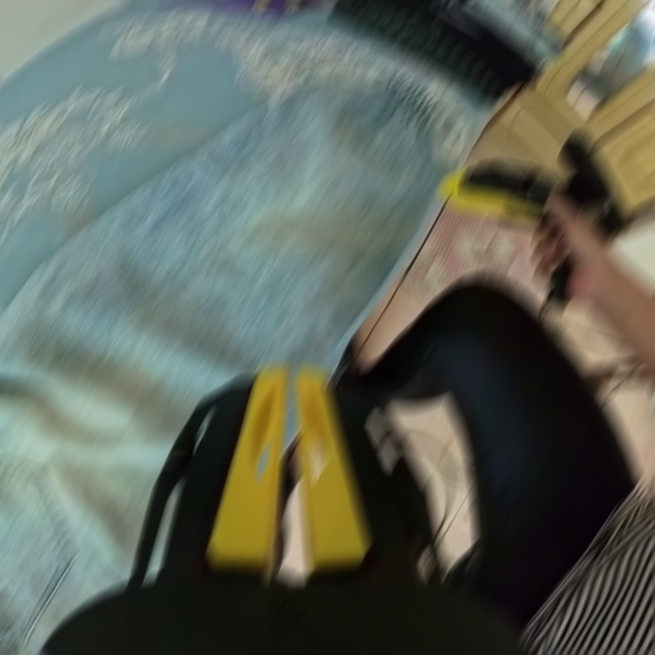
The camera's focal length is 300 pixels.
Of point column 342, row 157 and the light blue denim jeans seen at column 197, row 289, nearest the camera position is the light blue denim jeans seen at column 197, row 289.
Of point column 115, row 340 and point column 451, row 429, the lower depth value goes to point column 115, row 340.
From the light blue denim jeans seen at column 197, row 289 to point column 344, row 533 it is 28 centimeters.
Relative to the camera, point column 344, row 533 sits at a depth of 6 centimeters.
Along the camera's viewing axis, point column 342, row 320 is 31 centimeters out.
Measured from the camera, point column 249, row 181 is 34 centimeters away.
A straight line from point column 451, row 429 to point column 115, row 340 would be 110 centimeters long.
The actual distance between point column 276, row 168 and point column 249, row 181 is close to 4 centimeters.
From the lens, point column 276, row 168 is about 35 centimeters away.
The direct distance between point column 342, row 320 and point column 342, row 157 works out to 24 centimeters.
